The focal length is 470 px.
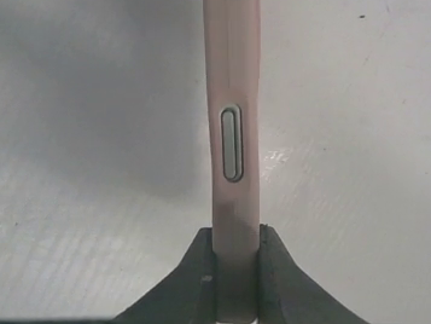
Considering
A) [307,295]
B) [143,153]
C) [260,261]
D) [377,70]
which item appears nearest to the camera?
[307,295]

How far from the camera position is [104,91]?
0.680 feet

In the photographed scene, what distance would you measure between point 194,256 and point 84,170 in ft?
0.365

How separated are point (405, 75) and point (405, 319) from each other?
0.149 m

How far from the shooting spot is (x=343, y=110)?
9.43 inches

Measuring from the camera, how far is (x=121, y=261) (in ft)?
0.739

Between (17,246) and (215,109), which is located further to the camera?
(17,246)

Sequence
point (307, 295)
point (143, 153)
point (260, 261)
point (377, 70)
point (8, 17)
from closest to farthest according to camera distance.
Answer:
point (307, 295) < point (260, 261) < point (8, 17) < point (143, 153) < point (377, 70)

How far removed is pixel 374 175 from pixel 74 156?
0.508 ft

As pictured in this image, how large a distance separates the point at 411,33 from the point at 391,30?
0.012 m

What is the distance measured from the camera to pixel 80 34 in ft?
0.657

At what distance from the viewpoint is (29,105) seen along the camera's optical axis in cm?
20.1

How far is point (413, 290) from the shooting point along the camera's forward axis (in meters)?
0.278

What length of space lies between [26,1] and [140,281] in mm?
132

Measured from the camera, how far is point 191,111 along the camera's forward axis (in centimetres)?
21.9

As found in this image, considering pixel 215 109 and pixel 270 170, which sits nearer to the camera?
pixel 215 109

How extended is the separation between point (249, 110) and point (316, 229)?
0.152 m

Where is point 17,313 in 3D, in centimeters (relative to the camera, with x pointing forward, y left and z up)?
(21.7, 9.1, -7.0)

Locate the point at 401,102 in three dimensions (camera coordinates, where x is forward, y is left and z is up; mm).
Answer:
(247, -99, 32)

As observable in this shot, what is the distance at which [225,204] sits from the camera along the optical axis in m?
0.115

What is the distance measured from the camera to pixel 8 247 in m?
0.210

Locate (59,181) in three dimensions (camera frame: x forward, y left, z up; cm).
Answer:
(21.0, 6.8, -0.9)

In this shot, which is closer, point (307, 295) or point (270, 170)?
point (307, 295)
